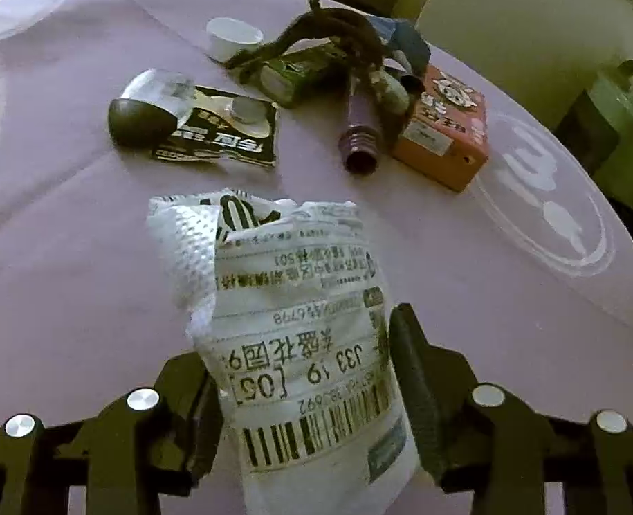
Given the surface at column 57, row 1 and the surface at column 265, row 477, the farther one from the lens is the surface at column 57, row 1.
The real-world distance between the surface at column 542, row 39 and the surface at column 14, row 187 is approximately eighty-four centimetres.
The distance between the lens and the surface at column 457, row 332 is eighteen centimetres.
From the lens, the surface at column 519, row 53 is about sixty-nine centimetres away.
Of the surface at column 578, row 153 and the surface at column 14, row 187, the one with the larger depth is the surface at column 578, row 153.
